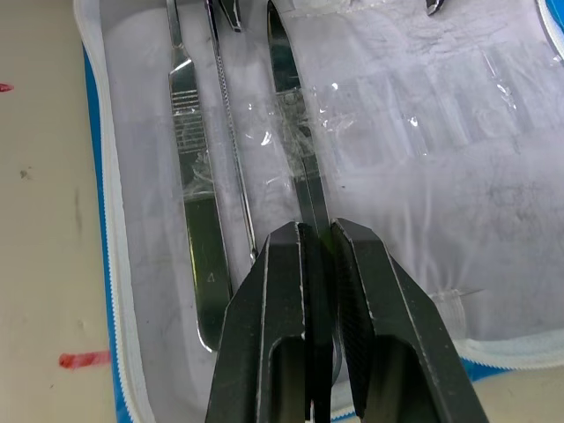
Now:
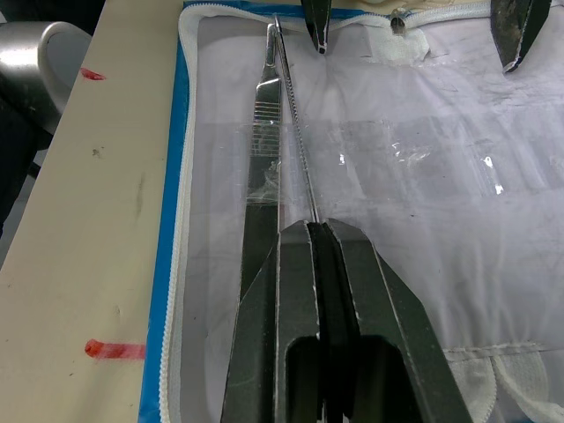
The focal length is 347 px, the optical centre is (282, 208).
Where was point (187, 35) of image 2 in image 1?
[87, 23]
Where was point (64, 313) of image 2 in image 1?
[29, 335]
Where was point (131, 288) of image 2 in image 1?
[87, 302]
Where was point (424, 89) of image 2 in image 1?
[350, 43]
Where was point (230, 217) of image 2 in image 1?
[167, 218]
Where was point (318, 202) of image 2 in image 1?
[249, 186]
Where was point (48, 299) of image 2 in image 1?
[10, 325]
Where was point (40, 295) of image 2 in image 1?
[2, 323]
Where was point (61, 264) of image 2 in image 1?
[14, 291]
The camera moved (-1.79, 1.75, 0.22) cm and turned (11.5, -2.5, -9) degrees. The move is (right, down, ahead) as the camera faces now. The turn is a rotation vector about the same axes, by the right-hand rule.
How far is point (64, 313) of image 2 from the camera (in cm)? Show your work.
Same point in image 1: (29, 335)
Lens distortion: small
Without the rotation = (29, 335) rotated by (-11.5, 2.5, 9) degrees = (8, 371)
Shift in y = 371 − 313 = 58 px
Pixels from centre = 371 − 208 = 163 px
Depth = (focal length × move down − pixels from centre × move ahead) / shift = (347 × 1.75 − 163 × 0.22) / 58 = (607.25 − 35.86) / 58 = 571.39 / 58 = 9.9 cm
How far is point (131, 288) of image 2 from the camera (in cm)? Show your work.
Same point in image 1: (87, 302)
Lens distortion: small
Without the rotation = (87, 302) rotated by (-11.5, 2.5, 9) degrees = (76, 345)
Shift in y = 345 − 288 = 57 px
Pixels from centre = 345 − 208 = 137 px
Depth = (focal length × move down − pixels from centre × move ahead) / shift = (347 × 1.75 − 137 × 0.22) / 57 = (607.25 − 30.14) / 57 = 577.11 / 57 = 10.1 cm
